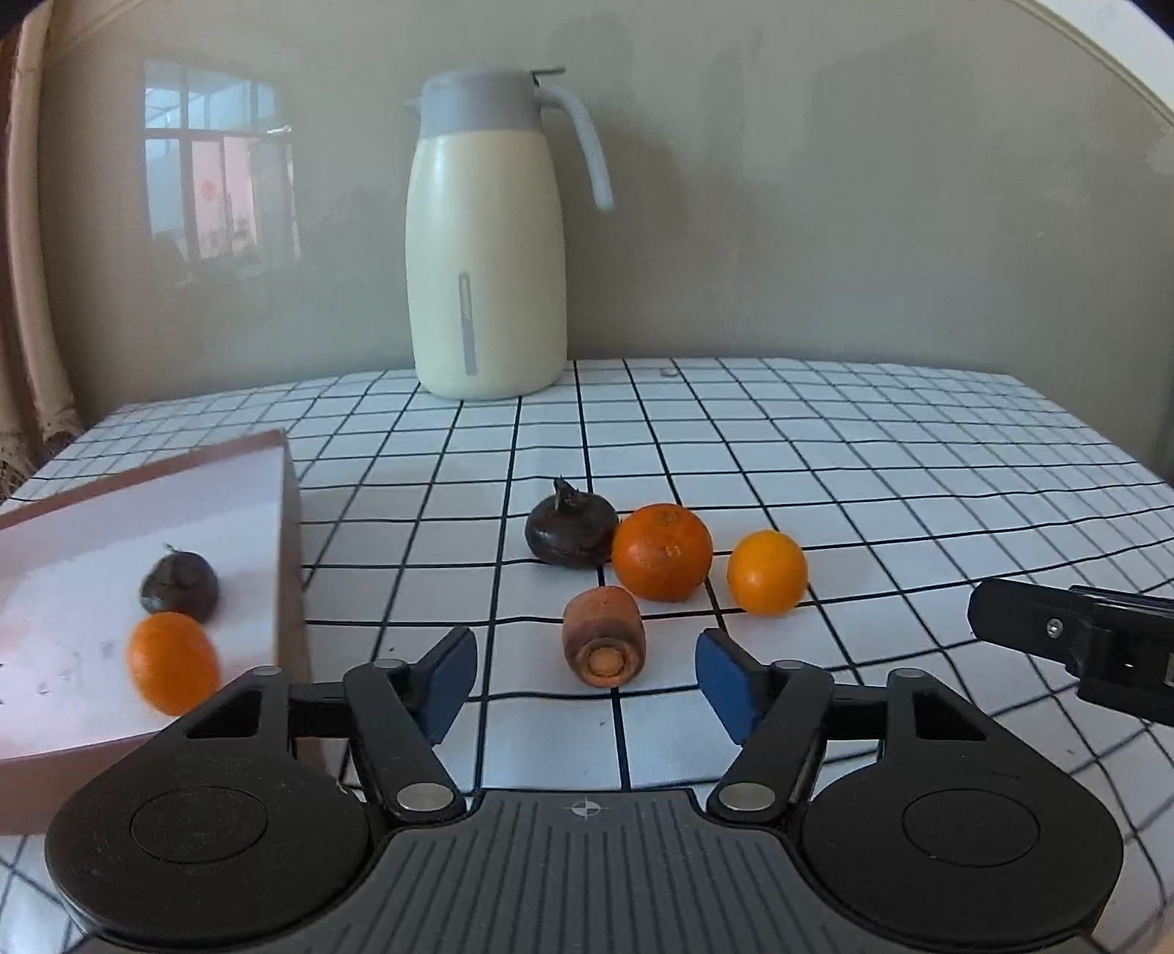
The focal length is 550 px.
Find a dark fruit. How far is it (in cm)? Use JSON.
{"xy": [572, 525], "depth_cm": 24.2}
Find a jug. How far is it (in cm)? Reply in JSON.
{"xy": [483, 233], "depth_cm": 36.2}
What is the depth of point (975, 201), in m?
0.450
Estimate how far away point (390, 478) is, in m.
0.327
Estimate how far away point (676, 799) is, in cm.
6.1
